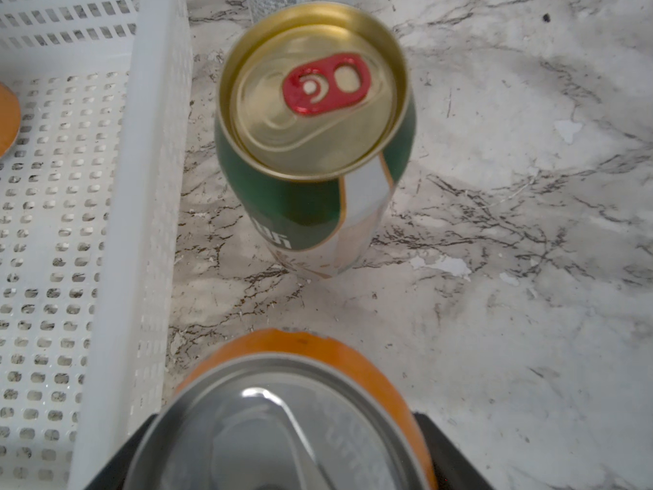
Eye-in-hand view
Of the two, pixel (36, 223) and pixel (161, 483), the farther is pixel (36, 223).
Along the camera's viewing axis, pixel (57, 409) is 164 mm out.
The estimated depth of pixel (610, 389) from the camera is 183 mm.
